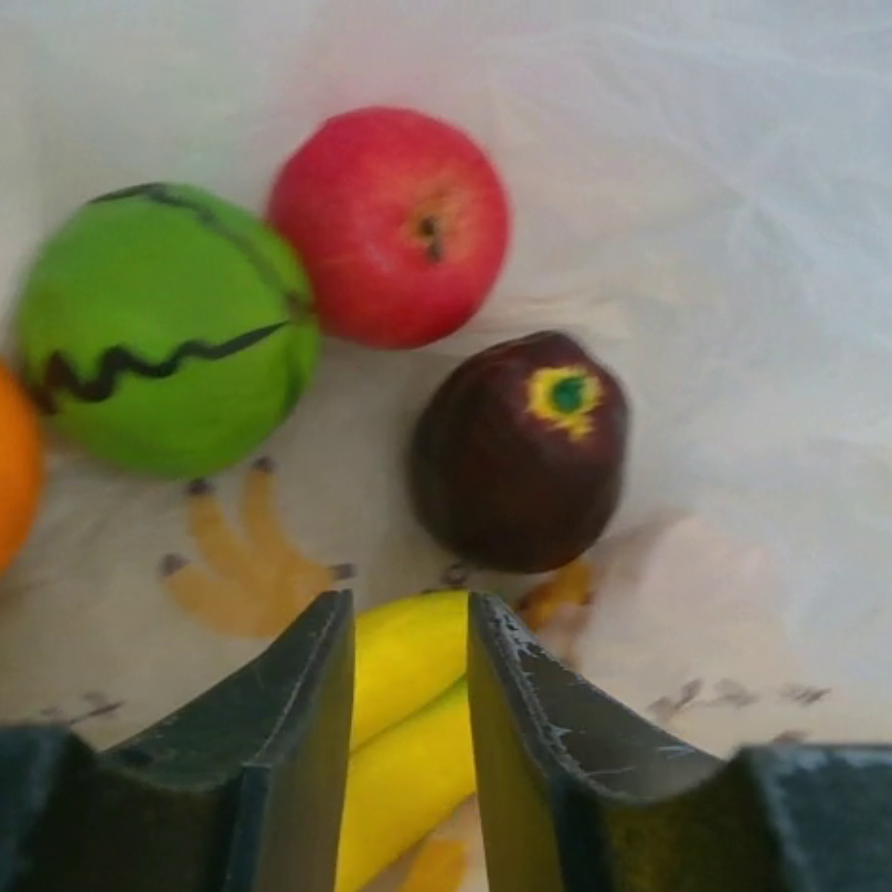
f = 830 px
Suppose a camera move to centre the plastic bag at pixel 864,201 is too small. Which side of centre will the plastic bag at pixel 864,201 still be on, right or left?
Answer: right
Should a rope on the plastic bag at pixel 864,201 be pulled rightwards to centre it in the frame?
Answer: no
